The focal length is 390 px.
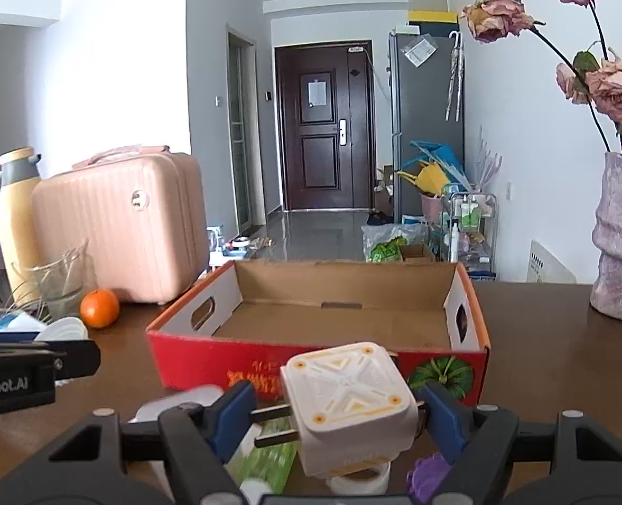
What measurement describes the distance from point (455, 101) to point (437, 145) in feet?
1.587

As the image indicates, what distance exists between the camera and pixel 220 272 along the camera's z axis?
525 mm

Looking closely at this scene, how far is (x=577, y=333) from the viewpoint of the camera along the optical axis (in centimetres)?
42.3

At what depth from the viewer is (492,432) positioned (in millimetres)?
74

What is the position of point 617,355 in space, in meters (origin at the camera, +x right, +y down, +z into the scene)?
(0.373, 0.116, 0.361)

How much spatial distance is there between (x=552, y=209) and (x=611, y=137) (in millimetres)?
466

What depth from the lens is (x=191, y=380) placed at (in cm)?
36.9

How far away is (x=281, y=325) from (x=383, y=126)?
4336 millimetres

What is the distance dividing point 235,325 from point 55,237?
363mm

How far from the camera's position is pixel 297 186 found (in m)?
4.855

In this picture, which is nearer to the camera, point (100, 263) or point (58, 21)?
point (100, 263)

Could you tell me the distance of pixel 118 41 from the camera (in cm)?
248.3

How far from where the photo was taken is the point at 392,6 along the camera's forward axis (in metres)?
3.813

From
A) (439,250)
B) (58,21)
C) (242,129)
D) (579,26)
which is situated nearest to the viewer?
(579,26)

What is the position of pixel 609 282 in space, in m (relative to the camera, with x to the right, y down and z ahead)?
(0.428, 0.032, 0.448)

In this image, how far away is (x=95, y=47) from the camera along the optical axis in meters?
2.519

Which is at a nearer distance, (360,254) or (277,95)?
(360,254)

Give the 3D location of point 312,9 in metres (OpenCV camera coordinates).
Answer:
(-0.039, -2.872, 4.002)

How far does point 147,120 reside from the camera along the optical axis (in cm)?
264.2

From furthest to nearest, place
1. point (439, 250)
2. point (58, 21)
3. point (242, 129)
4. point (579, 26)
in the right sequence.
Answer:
point (242, 129)
point (58, 21)
point (439, 250)
point (579, 26)

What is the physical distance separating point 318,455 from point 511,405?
28.8 centimetres

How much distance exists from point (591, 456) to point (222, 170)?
3423 millimetres

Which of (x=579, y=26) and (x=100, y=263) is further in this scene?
(x=579, y=26)
